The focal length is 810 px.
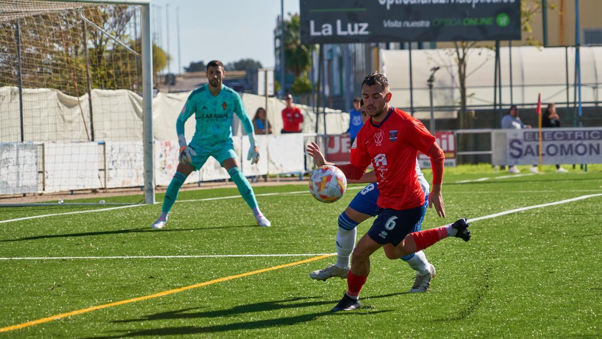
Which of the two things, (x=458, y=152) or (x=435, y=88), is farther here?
(x=435, y=88)

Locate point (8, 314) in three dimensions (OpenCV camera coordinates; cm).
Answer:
(-195, 97, 542)

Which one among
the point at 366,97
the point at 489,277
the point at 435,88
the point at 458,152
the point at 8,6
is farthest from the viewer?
the point at 435,88

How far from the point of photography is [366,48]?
4797 cm

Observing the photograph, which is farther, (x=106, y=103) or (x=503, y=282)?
(x=106, y=103)

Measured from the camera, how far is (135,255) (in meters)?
8.13

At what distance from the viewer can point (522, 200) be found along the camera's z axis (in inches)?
522

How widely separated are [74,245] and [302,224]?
10.0 ft

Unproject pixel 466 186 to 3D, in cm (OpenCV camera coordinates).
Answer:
(346, 35, 1702)

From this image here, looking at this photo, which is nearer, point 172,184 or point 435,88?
point 172,184

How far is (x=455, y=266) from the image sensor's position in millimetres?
7137

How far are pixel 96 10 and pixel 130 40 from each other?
91 cm

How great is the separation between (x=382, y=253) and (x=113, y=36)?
910 cm

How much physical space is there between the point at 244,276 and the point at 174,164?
11.7 metres

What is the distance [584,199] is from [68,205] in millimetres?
8516

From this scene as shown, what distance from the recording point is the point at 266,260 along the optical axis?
25.2 ft

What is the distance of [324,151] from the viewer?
882 inches

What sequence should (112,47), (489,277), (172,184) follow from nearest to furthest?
1. (489,277)
2. (172,184)
3. (112,47)

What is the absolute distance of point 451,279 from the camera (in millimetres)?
6535

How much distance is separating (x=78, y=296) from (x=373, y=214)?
2291 mm

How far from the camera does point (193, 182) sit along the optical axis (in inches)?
734

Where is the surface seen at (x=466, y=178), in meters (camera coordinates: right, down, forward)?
(4.02, 0.22, 19.70)

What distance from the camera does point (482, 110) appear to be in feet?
102
